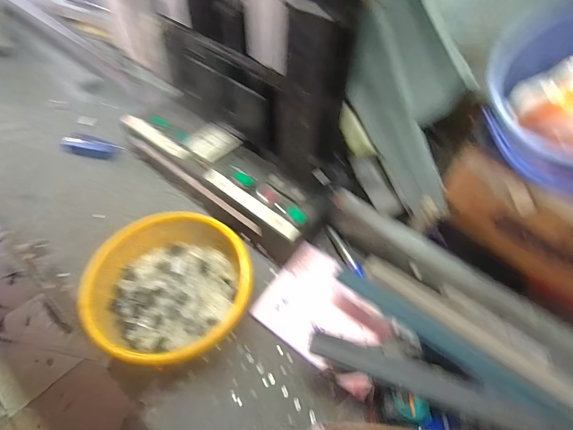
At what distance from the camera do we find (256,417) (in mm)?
455

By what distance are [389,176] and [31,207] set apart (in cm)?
66.8

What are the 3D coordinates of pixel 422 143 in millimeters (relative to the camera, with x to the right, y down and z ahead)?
(229, -121, 573)

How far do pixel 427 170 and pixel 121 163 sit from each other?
0.58m

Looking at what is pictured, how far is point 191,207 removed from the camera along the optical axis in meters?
0.68

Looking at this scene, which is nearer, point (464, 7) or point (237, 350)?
point (237, 350)

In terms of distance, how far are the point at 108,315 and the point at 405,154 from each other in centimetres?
52.6

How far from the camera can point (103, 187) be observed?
674mm

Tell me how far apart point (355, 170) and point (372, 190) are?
0.05 meters

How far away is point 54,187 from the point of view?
2.221ft

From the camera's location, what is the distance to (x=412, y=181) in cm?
56.1

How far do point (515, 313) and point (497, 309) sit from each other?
22 mm

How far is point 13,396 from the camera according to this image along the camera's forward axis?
49.59 inches

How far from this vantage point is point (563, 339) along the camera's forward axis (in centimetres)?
45.1

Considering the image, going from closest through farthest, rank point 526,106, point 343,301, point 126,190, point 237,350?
point 526,106
point 237,350
point 343,301
point 126,190

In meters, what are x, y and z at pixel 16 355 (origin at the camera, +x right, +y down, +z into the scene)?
(-1.059, 0.552, 1.340)

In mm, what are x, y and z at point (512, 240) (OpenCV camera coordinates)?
(340, 38, 515)

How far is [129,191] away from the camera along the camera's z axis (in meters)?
0.66

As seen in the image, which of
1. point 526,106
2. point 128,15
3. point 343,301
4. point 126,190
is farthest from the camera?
point 128,15

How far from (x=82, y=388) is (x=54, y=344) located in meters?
0.27

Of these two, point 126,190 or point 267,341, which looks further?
point 126,190

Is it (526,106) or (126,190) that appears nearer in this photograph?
(526,106)

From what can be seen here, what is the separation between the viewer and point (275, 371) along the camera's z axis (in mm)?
494
